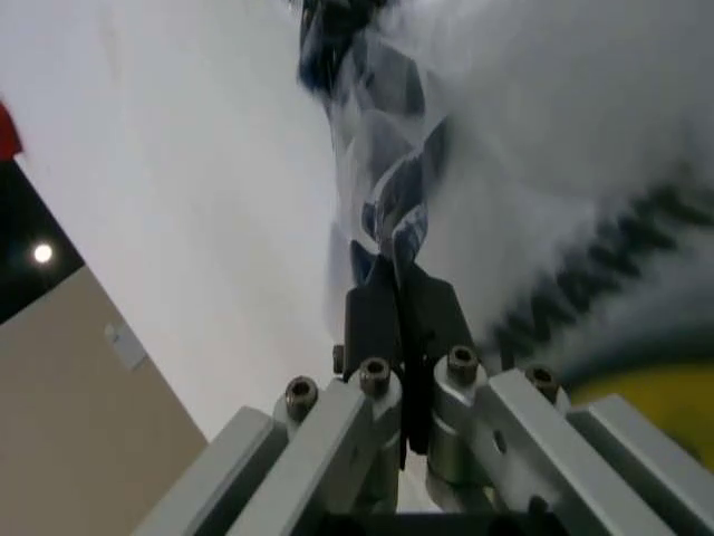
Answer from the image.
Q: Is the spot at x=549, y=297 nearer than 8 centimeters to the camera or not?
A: No.
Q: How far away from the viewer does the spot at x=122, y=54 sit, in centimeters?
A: 37.6 centimeters.
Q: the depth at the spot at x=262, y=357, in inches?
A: 17.9 inches.
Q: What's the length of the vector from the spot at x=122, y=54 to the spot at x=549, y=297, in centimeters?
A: 43.5 centimeters.
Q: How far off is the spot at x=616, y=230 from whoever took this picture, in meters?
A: 0.132 meters.
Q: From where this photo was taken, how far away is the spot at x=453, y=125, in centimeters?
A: 16.1 centimeters.
